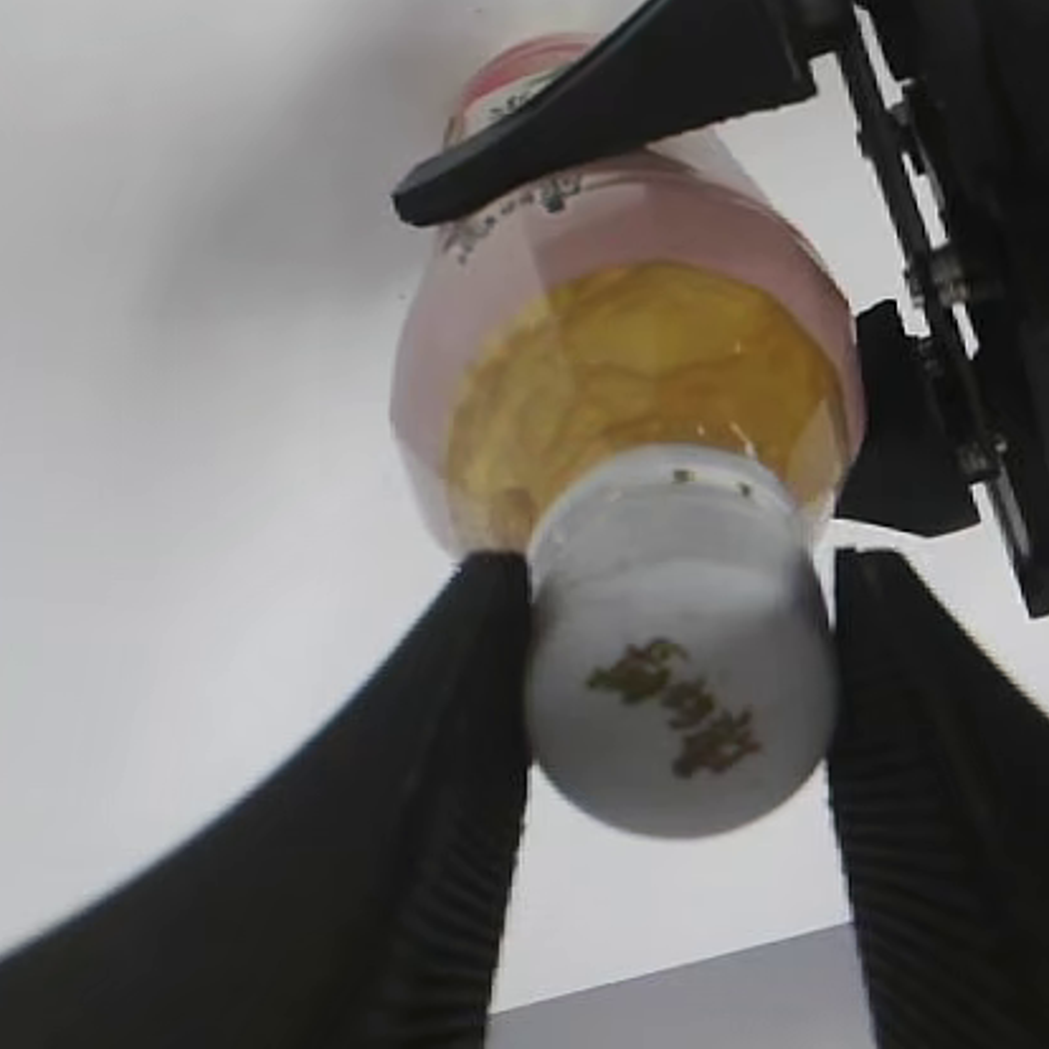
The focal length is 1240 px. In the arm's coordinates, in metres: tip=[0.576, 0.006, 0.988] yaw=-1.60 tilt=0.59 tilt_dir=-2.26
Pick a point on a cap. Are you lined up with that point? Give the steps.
Cap: pixel (680, 654)
Where the gripper would land: (685, 656)
Offset right in the picture ≈ -0.004 m
Offset up in the picture ≈ 0.013 m
Picture right, in the arm's axes = (cos(yaw), sin(yaw)) = (cos(-1.60), sin(-1.60)) = (-0.029, -1.000)
Picture up, in the arm's axes = (-sin(yaw), cos(yaw)) = (1.000, -0.029)
Move = offset right · picture right + offset up · picture up = -0.004 · (-0.029, -1.000) + 0.013 · (1.000, -0.029) = (0.013, 0.004) m
Goal = tip + move = (0.576, 0.006) + (0.013, 0.004) = (0.589, 0.010) m
Length of the move = √(0.013² + 0.004²) = 0.014 m
Lined up (within 0.02 m)? 0.014 < 0.02, so yes
